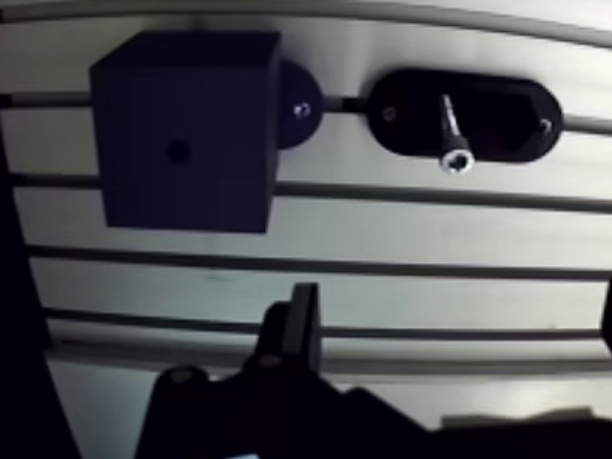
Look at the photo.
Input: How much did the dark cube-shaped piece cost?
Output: Can't tell from the photo.
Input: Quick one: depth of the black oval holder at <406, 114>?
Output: around 0.289 metres
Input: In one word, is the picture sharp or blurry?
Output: Blurry
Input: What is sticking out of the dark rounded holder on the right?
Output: A thin metallic peg or bolt.
